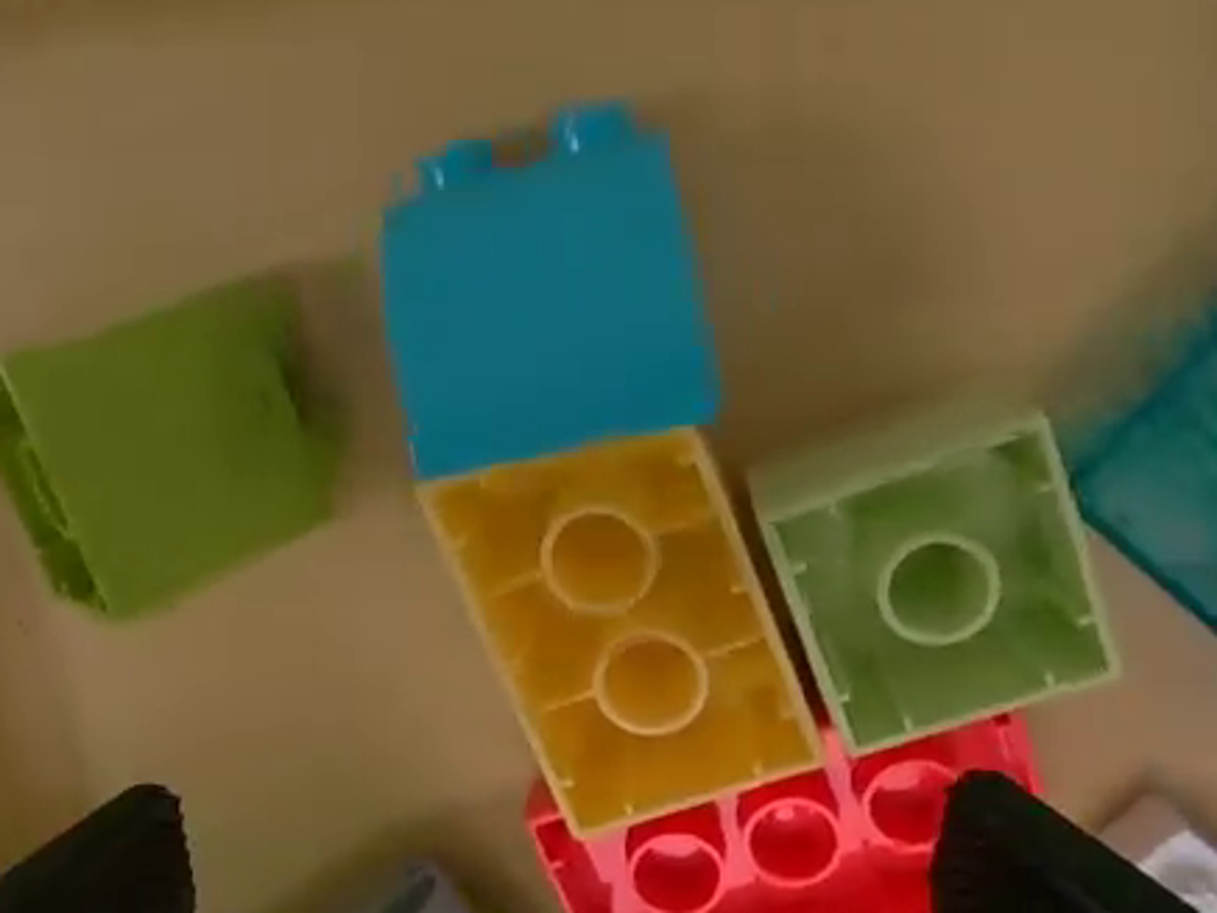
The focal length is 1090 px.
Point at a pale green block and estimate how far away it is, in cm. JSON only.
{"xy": [863, 540], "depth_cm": 12.9}
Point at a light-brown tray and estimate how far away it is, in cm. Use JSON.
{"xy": [205, 15], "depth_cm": 14.1}
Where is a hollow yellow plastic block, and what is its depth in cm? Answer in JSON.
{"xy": [590, 557], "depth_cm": 13.1}
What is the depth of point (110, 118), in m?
0.145
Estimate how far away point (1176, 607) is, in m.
0.146
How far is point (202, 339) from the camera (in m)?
0.135
